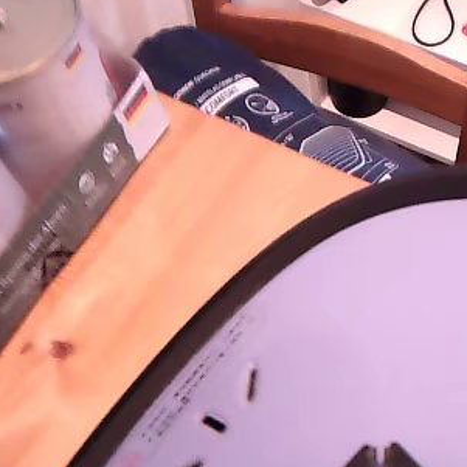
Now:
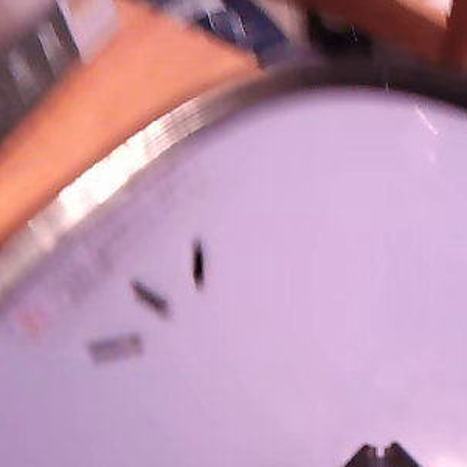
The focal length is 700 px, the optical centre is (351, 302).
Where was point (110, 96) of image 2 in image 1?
[168, 197]
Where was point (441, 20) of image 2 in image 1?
[463, 80]
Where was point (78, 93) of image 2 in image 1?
[138, 196]
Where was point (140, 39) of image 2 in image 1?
[191, 139]
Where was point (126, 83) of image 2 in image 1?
[181, 182]
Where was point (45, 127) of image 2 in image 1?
[110, 232]
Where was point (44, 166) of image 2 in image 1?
[112, 270]
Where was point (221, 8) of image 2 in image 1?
[256, 91]
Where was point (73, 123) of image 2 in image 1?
[136, 226]
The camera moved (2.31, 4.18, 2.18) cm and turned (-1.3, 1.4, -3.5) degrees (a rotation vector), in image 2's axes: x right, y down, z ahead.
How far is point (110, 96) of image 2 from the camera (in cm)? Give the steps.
In image 1: (168, 197)
Lens distortion: small
Corrected for the turn = (168, 197) rotated by (1.3, -1.4, 3.5) degrees = (156, 168)
Disparity in y = 168 - 96 = 72 px
Pixels from centre = 168 - 302 = -134 px
Depth = (focal length × move down - pixels from centre × move ahead) / disparity = (700 × 4.18 - (-134) × 2.18) / 72 = (2926 - (-292.12)) / 72 = 3218.12 / 72 = 44.7 cm
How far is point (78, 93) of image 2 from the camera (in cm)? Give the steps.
In image 1: (138, 196)
Lens distortion: small
Corrected for the turn = (138, 196) rotated by (1.3, -1.4, 3.5) degrees = (126, 165)
Disparity in y = 165 - 93 = 72 px
Pixels from centre = 165 - 302 = -137 px
Depth = (focal length × move down - pixels from centre × move ahead) / disparity = (700 × 4.18 - (-137) × 2.18) / 72 = (2926 - (-298.66)) / 72 = 3224.66 / 72 = 44.8 cm
